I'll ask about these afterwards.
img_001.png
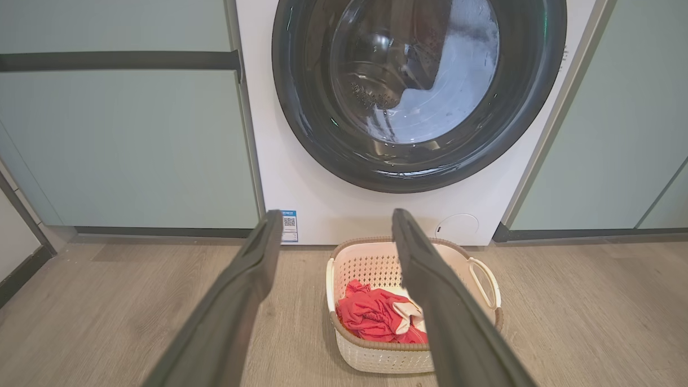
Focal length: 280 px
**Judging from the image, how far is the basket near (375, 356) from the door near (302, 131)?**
41.4 centimeters

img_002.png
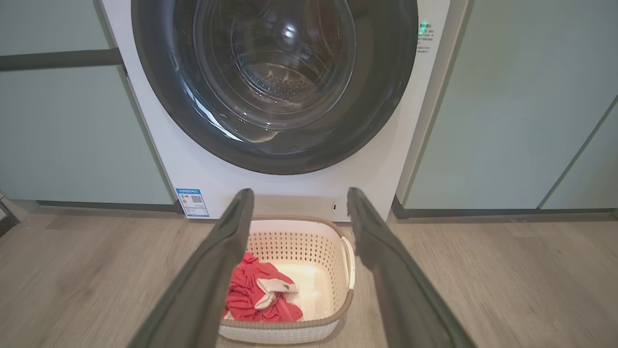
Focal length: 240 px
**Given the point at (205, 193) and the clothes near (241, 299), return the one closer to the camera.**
The clothes near (241, 299)

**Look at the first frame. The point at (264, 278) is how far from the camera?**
8.7 centimeters

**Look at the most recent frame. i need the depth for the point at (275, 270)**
53.2 centimeters

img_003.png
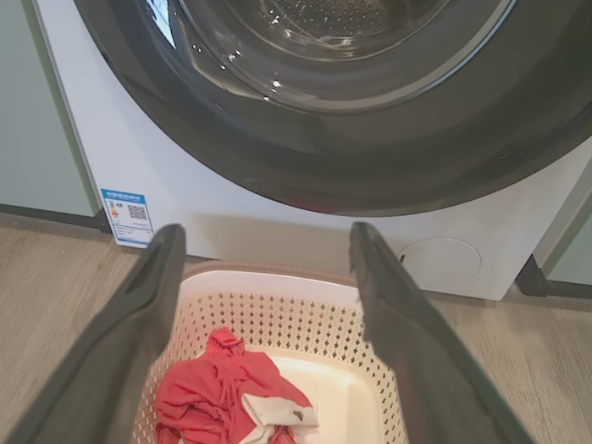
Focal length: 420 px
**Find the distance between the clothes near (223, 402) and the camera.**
42.2 centimeters

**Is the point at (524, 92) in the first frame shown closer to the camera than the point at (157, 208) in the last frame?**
Yep

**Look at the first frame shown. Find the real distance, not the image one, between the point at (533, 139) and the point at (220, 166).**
67.8 centimeters

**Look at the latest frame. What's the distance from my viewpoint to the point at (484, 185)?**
41.6 centimeters

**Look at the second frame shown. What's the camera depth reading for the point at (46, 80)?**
47.5 centimeters

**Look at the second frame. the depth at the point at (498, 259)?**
64.3 centimeters

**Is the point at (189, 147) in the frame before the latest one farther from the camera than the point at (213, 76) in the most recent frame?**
Yep

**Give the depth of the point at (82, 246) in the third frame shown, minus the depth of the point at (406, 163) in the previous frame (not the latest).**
10.3 centimeters

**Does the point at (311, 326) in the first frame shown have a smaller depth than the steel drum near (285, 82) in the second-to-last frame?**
Nope

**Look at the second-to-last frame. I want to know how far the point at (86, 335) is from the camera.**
48.4 centimeters

